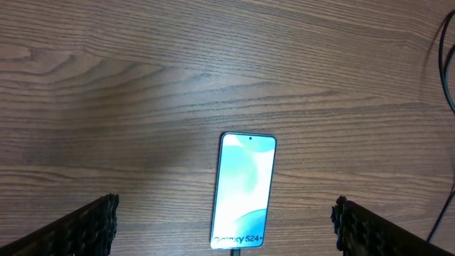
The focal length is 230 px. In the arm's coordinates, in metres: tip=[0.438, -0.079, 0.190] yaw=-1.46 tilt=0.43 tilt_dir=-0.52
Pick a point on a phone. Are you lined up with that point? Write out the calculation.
Phone: at (247, 149)
Where the gripper would land: (184, 138)
Gap right in the picture ≈ 0.078 m
Gap up in the picture ≈ -0.015 m
Picture right, in the arm's axes = (cos(yaw), sin(yaw)) = (cos(-1.46), sin(-1.46)) = (0.111, -0.994)
Picture up, in the arm's axes = (-sin(yaw), cos(yaw)) = (0.994, 0.111)
Move = gap right × picture right + gap up × picture up = 0.078 × (0.111, -0.994) + (-0.015) × (0.994, 0.111) = (-0.006, -0.079) m
Target = tip + move = (0.438, -0.079) + (-0.006, -0.079) = (0.432, -0.158) m
Distance to move = √((-0.006)² + (-0.079)²) = 0.079 m
Lined up (within 0.02 m)? 0.079 ≥ 0.02, so no
